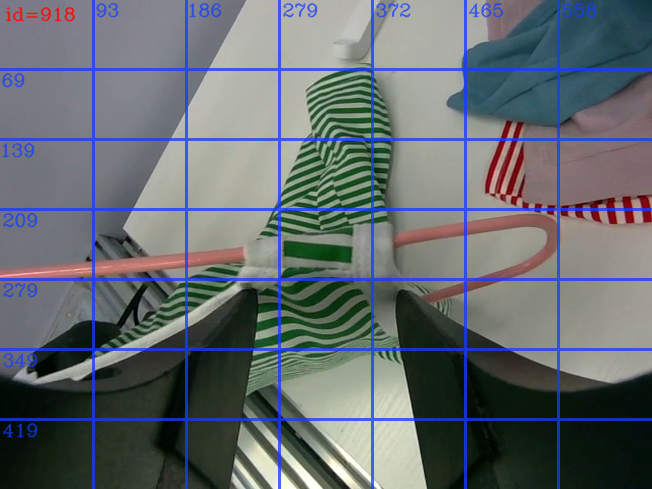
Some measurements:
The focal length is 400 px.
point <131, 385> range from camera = 6 centimeters.
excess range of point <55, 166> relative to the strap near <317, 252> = 43 centimeters.
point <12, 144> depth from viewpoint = 51 centimeters.
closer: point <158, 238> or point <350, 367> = Point <350, 367>.
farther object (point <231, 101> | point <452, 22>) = Point <231, 101>.
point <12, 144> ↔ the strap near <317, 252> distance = 57 centimeters.
